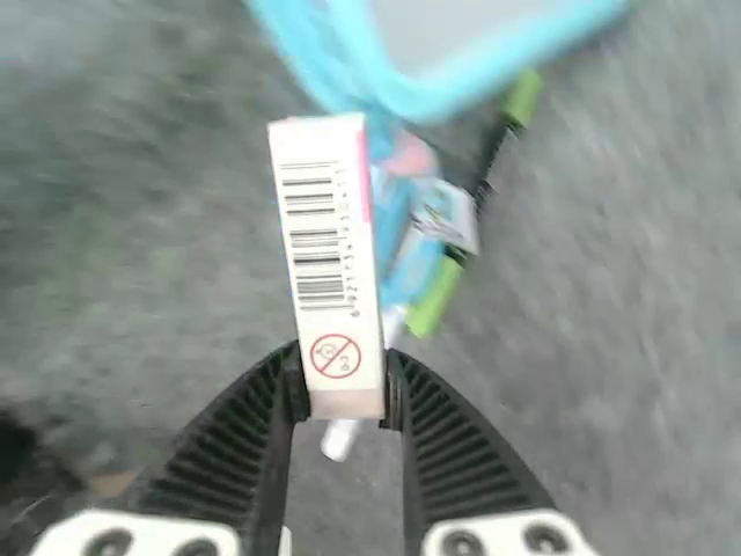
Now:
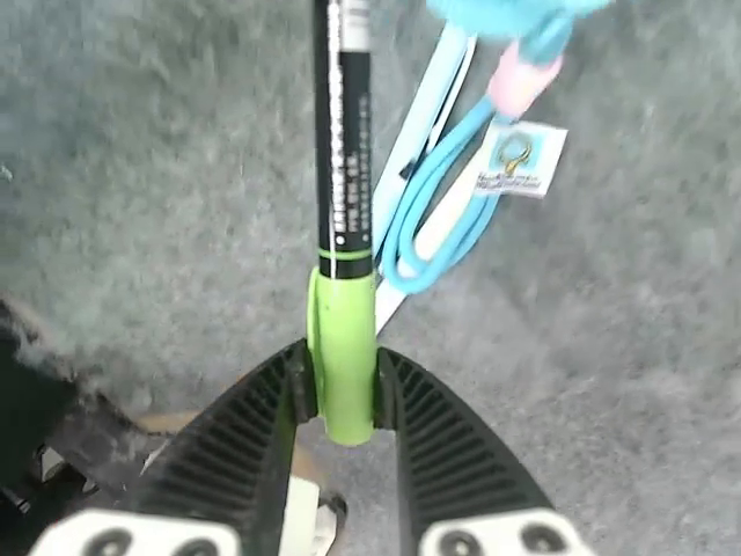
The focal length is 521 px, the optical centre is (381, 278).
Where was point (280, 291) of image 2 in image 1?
[247, 335]
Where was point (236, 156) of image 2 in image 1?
[214, 212]
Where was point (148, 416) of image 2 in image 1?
[105, 476]
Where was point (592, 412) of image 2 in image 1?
[537, 447]
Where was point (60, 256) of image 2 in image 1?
[38, 306]
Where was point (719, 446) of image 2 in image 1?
[655, 476]
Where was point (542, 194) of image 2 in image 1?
[473, 243]
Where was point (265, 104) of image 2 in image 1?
[242, 169]
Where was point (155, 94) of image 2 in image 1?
[146, 160]
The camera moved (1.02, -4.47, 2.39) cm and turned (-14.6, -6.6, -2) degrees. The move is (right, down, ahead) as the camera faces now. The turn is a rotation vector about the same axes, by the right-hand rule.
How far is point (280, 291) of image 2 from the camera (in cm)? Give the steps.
Same point in image 1: (247, 335)
Lens distortion: small
With the camera's turn undone = (247, 335) rotated by (14.6, 6.6, 2) degrees = (310, 198)
Shift in y = 198 − 291 = -93 px
Pixels from centre = 198 − 278 = -80 px
Depth = (focal length × move down − pixels from centre × move ahead) ÷ shift = (521 × (-4.47) − (-80) × 2.39) ÷ (-93) = (-2328.87 − (-191.2)) ÷ (-93) = -2137.67 ÷ (-93) = 23.0 cm
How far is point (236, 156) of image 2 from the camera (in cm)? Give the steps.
Same point in image 1: (214, 212)
Lens distortion: small
With the camera's turn undone = (214, 212) rotated by (14.6, 6.6, 2) degrees = (274, 68)
Shift in y = 68 − 156 = -88 px
Pixels from centre = 68 − 278 = -210 px
Depth = (focal length × move down − pixels from centre × move ahead) ÷ shift = (521 × (-4.47) − (-210) × 2.39) ÷ (-88) = (-2328.87 − (-501.9)) ÷ (-88) = -1826.97 ÷ (-88) = 20.8 cm
